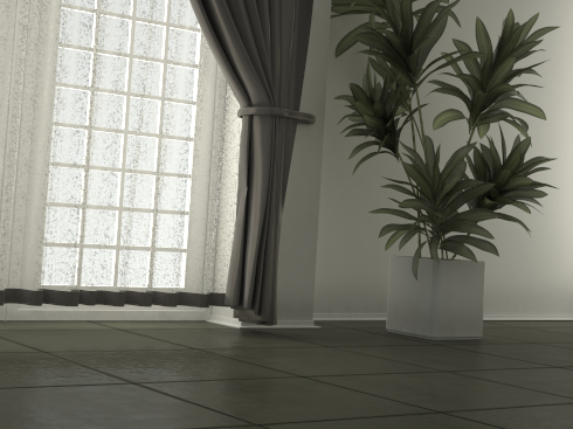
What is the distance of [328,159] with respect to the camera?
5242 millimetres

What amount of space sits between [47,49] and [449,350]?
2.01m

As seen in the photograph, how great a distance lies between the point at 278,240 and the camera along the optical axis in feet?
14.8

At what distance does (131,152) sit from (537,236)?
2998 millimetres

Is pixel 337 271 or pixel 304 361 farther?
pixel 337 271

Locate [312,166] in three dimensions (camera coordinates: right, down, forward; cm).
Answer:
(12, -22, 480)

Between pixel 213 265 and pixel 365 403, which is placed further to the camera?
pixel 213 265

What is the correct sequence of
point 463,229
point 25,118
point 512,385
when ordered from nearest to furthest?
point 512,385
point 25,118
point 463,229

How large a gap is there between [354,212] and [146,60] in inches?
64.8

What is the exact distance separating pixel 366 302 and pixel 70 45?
2.20 metres

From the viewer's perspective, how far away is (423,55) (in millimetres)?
4677

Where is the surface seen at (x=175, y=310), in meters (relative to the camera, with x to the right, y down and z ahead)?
(-0.50, 0.43, 4.66)

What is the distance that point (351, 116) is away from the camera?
4.86m

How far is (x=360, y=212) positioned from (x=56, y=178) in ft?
6.16

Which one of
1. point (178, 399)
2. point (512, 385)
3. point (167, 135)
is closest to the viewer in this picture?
point (178, 399)

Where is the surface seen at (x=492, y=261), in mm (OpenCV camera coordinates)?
(1175, 264, 5989)

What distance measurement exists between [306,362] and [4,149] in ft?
4.54

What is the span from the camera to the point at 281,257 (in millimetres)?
4707

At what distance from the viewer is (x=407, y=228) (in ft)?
15.5

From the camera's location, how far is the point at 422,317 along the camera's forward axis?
4.68 m

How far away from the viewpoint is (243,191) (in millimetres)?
4288

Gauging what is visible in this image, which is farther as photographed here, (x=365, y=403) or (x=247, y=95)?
(x=247, y=95)

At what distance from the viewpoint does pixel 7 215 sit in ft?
12.5
